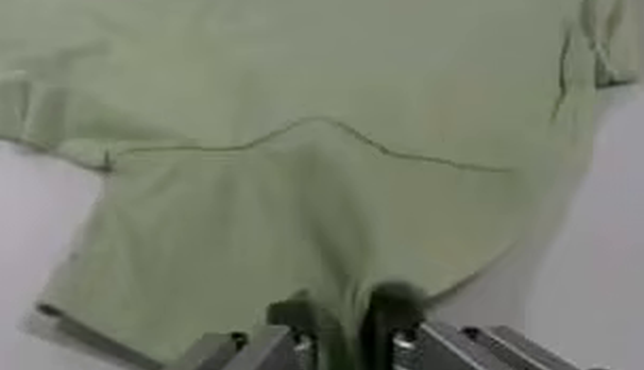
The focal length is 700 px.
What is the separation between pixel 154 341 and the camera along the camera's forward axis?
234mm

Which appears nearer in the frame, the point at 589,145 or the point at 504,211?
the point at 504,211

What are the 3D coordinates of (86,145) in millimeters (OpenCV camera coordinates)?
(-112, -19, 331)

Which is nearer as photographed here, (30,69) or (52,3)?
(30,69)

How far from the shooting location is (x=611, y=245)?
25.6cm

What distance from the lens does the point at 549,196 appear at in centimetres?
28.1

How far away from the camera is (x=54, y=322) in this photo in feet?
0.798

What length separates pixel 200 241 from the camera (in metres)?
0.254

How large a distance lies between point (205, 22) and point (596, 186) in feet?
0.862

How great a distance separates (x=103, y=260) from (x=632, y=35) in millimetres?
305

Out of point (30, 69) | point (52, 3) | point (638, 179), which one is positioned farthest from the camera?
point (52, 3)

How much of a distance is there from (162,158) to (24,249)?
6.7 cm

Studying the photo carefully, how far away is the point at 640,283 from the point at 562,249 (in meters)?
0.029

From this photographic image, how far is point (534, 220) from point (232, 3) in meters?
0.271

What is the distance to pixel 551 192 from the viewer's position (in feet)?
0.931

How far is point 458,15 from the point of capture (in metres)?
0.417

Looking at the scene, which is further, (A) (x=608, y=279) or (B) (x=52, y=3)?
(B) (x=52, y=3)

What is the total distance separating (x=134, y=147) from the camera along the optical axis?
32.0 cm

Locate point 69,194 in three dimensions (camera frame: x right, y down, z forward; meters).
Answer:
(-0.111, 0.004, 0.306)

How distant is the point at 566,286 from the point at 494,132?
3.69 inches

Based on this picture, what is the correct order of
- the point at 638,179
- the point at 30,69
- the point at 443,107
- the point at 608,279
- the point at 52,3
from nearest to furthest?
the point at 608,279 → the point at 638,179 → the point at 443,107 → the point at 30,69 → the point at 52,3

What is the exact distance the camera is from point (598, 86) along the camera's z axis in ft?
1.149

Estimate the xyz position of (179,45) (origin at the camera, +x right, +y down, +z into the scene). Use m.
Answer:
(-0.084, -0.083, 0.410)
